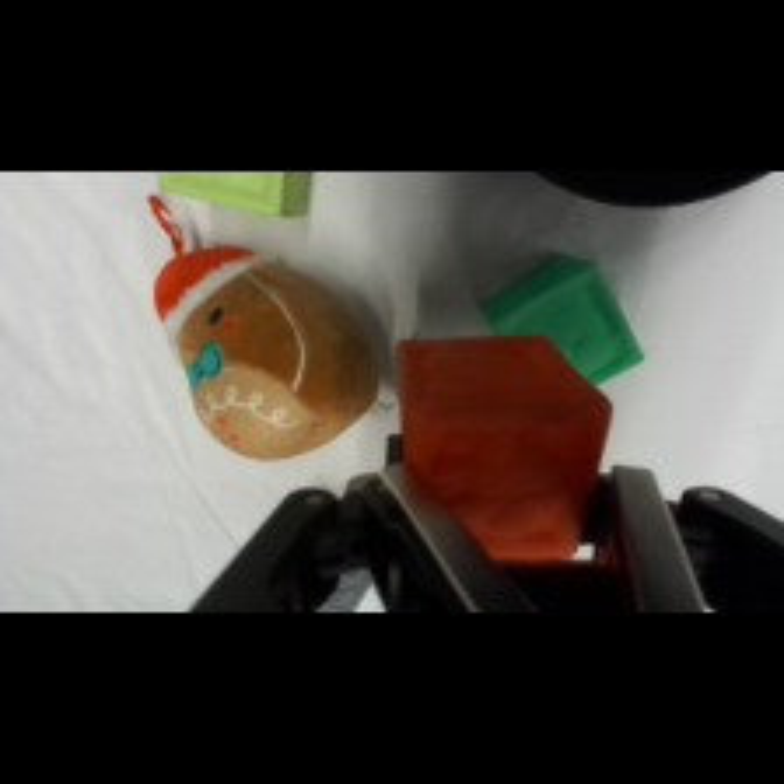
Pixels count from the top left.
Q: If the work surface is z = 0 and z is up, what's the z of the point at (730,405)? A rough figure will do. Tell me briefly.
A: It's 0 inches up.
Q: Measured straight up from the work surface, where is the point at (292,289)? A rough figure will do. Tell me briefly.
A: It's 2 inches up.
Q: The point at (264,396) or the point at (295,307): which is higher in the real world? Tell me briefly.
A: The point at (264,396) is higher.
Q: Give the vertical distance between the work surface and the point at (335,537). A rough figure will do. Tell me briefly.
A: Its height is 7 inches.
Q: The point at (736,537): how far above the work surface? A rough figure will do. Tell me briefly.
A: It's 7 inches up.
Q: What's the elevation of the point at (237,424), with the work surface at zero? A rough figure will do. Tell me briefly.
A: Its height is 3 inches.
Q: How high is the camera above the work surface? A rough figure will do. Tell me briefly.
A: It's 10 inches up.
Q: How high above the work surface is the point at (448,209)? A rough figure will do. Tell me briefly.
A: It's 0 inches up.
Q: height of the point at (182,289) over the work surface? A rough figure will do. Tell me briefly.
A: It's 2 inches up.
